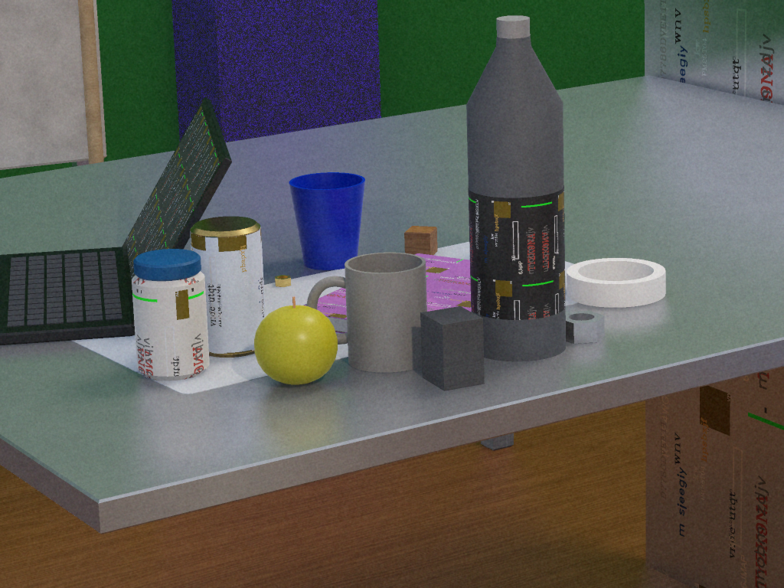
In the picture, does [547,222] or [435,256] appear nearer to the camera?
[547,222]

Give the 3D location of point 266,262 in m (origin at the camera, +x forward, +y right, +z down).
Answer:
(2.549, -0.135, -0.033)

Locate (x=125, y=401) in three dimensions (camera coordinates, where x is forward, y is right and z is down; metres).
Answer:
(2.109, -0.237, 0.096)

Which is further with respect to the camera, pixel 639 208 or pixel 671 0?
pixel 671 0

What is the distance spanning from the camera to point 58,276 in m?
2.47

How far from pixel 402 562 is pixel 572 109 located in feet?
2.86

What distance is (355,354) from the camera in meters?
2.17

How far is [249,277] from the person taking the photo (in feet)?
7.24

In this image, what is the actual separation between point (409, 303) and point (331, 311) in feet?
0.56

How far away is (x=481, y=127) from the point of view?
84.18 inches

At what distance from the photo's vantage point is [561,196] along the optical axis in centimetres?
216.9

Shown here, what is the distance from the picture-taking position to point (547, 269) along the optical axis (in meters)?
2.17

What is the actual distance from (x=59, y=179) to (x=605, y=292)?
0.90m

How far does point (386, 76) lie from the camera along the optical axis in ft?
16.84

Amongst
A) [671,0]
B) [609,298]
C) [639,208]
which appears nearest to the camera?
[609,298]

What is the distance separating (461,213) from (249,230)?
577 millimetres

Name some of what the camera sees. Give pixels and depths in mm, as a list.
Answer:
- can (231, 282): 2199 mm

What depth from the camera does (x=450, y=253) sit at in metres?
2.56
